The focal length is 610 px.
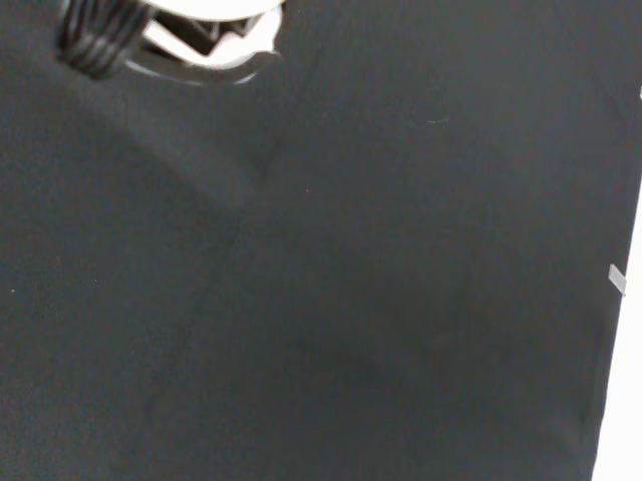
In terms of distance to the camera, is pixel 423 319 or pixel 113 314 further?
pixel 423 319

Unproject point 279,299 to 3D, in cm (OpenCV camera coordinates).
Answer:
(-2.8, 3.7, 38.7)

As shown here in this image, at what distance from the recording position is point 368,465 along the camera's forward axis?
43.3 centimetres

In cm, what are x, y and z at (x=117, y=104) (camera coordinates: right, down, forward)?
(-10.8, -7.2, 32.3)

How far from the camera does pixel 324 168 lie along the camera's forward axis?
42.1 centimetres

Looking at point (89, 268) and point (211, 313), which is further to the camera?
point (211, 313)

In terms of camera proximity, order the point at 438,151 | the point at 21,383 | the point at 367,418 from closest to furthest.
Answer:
the point at 21,383
the point at 367,418
the point at 438,151

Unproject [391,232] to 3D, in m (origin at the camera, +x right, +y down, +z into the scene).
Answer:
(0.051, -0.006, 0.464)

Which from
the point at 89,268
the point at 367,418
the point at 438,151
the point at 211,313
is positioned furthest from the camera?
the point at 438,151

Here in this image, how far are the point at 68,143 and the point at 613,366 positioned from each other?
635mm

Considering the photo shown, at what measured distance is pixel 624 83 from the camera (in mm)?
781

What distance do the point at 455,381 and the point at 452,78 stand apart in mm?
257

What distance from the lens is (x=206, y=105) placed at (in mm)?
359

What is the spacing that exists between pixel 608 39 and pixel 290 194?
55.7cm

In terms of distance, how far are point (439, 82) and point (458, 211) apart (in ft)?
0.36

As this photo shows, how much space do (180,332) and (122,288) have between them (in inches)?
1.63

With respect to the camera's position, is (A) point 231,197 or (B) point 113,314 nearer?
(B) point 113,314

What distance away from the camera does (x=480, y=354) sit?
53.3 cm

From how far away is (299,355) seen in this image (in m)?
0.40

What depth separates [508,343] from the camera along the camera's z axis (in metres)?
0.56

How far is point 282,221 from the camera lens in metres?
0.39

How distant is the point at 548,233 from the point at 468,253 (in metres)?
0.14

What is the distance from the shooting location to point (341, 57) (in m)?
0.44
